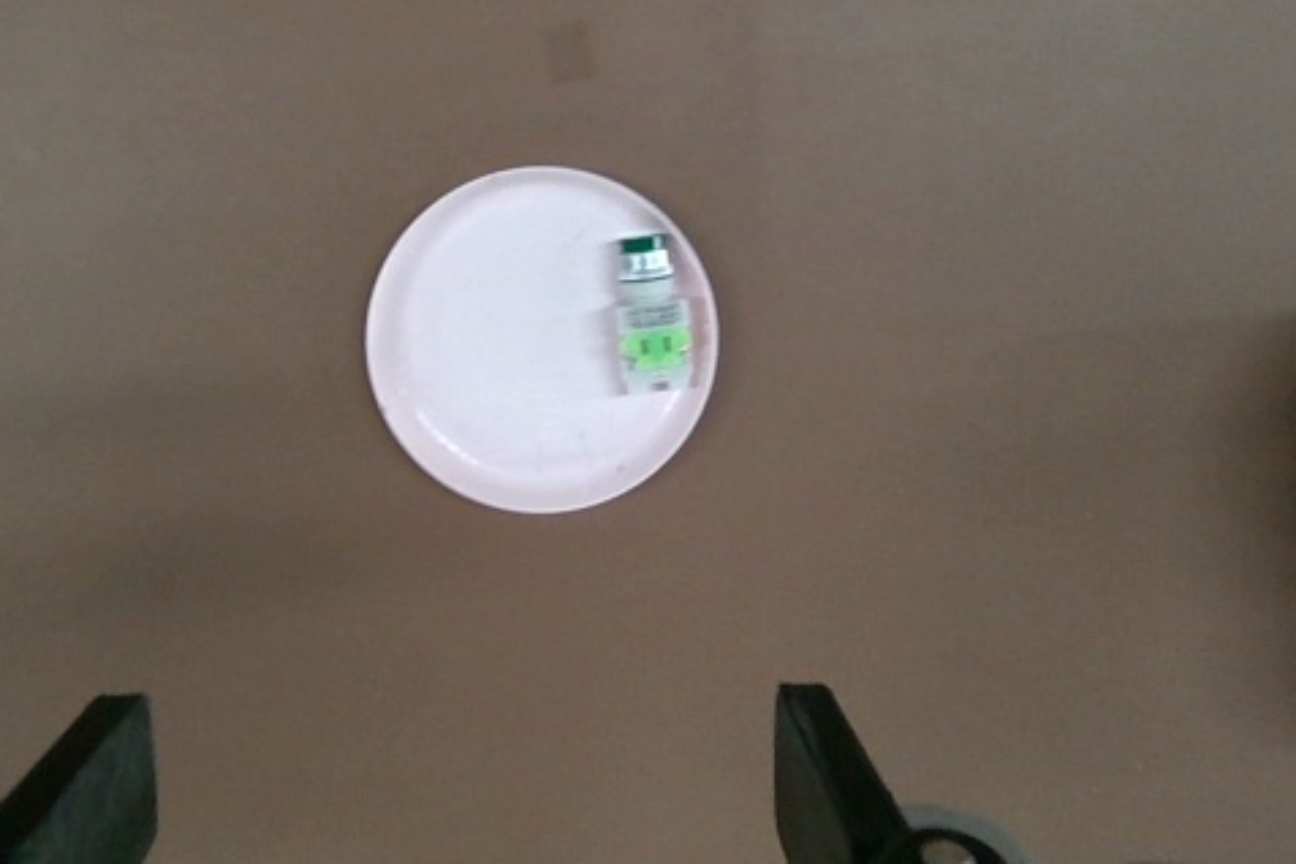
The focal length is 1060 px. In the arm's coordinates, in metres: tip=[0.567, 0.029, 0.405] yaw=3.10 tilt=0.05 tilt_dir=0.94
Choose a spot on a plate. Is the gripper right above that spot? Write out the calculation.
Plate: at (476, 357)
Going straight down, the gripper lands at: (540, 332)
Offset right in the picture ≈ -0.034 m
Offset up in the picture ≈ -0.013 m
Picture right, in the arm's axes = (cos(yaw), sin(yaw)) = (cos(3.10), sin(3.10)) = (-0.999, 0.042)
Picture up, in the arm's axes = (-sin(yaw), cos(yaw)) = (-0.042, -0.999)
Move = offset right × picture right + offset up × picture up = -0.034 × (-0.999, 0.042) + (-0.013) × (-0.042, -0.999) = (0.035, 0.012) m
New position = tip + move = (0.567, 0.029) + (0.035, 0.012) = (0.602, 0.041) m
Length of the move = √(0.035² + 0.012²) = 0.037 m
Lined up (within 0.02 m)? 0.037 ≥ 0.02, so no
